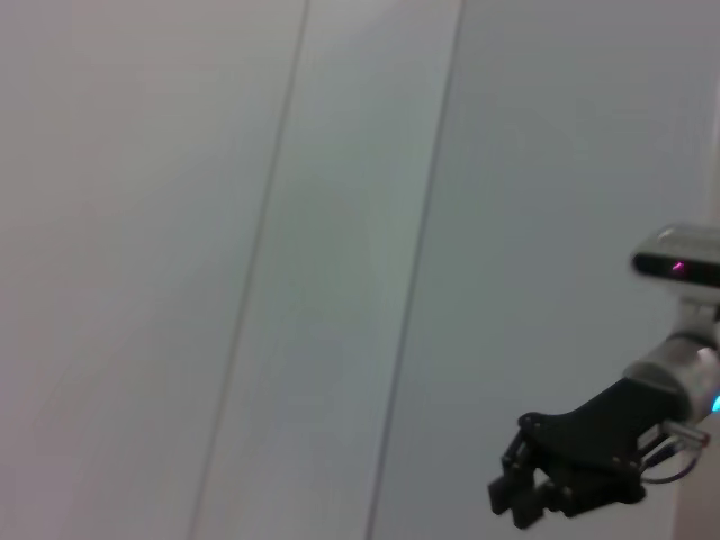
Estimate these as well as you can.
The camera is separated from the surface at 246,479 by 74.6 cm.
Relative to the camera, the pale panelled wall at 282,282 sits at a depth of 78.8 cm.
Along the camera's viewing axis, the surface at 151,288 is 61.6 cm out.
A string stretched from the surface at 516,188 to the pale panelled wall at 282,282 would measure 45.4 cm.
